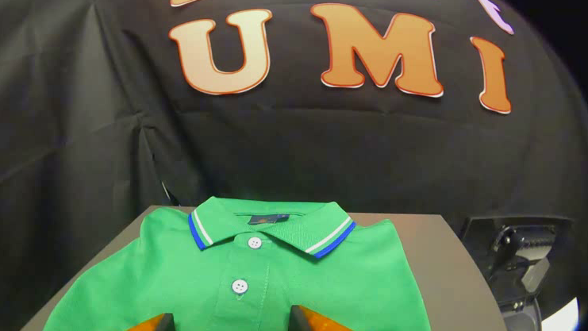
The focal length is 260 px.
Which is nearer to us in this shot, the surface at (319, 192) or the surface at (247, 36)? surface at (247, 36)
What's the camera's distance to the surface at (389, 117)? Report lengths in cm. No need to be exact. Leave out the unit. 77
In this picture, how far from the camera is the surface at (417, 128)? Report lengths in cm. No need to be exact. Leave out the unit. 77
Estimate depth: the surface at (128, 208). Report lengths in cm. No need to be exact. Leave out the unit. 78
